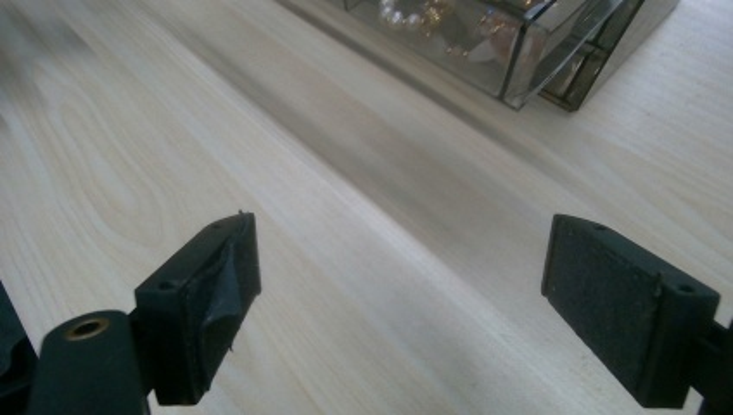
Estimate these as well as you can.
distant one of the point at (168, 393), the point at (618, 56): point at (618, 56)
straight-line distance the point at (618, 56) to the point at (325, 215) (inches): 6.5
the point at (325, 215) range from camera (inches): 7.1
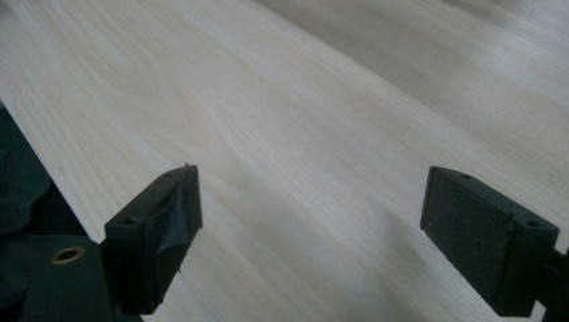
distant one of the point at (160, 55), the point at (475, 278): point at (160, 55)
straight-line distance the point at (199, 251) to the point at (160, 55) (inches): 4.6
the point at (309, 181) range from camera (inches): 5.0
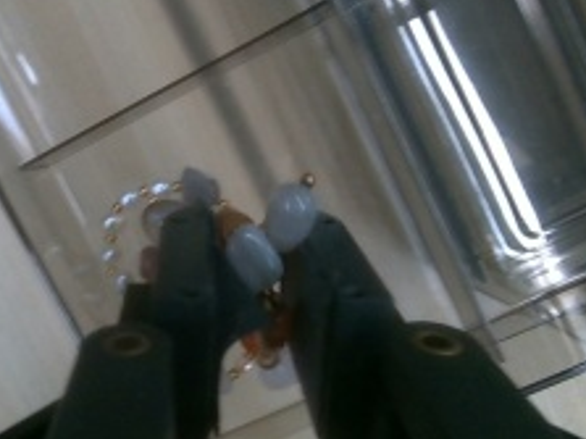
distant one of the point at (314, 272), the point at (445, 190): point at (445, 190)
straight-line distance the point at (348, 203) to the point at (314, 272) (inches): 4.5
the point at (311, 95) range from camera (inches): 7.5
